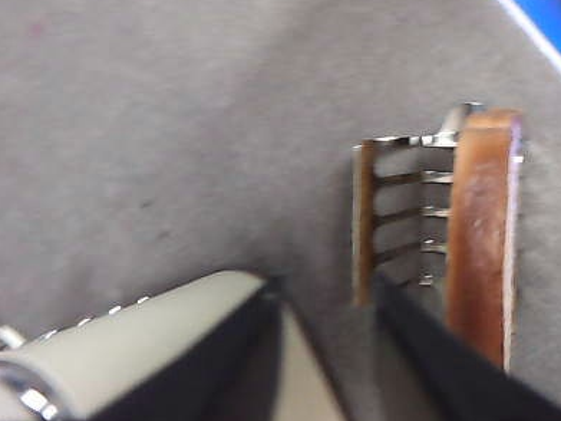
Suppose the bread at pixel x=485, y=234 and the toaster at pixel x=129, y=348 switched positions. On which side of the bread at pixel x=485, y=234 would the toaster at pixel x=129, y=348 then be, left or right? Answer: Right.
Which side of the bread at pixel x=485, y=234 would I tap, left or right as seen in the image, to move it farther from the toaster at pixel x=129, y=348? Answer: Left.
